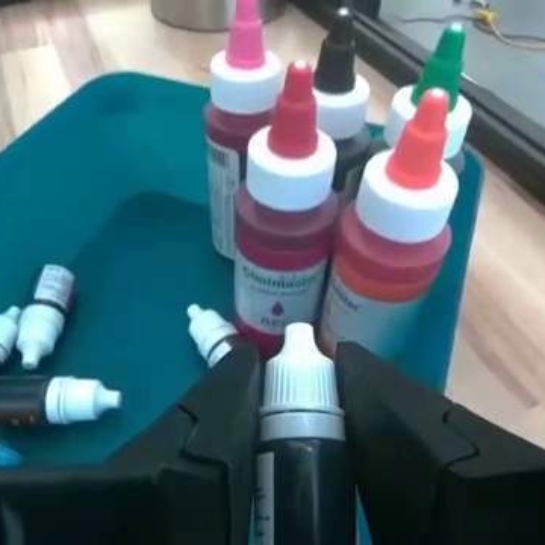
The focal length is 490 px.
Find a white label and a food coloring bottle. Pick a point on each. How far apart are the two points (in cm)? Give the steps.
White label: at (276, 294), depth ~ 17.5 cm
Food coloring bottle: at (394, 229), depth ~ 14.2 cm
Gap across the image ~ 3.8 cm
Depth gap = 17.5 - 14.2 = 3.3 cm
Total distance = sqrt(gap across the image**2 + depth gap**2) = sqrt(3.8**2 + 3.3**2) = 5.0 cm
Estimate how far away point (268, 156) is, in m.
0.146
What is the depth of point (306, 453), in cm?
8.2
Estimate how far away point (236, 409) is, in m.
0.074
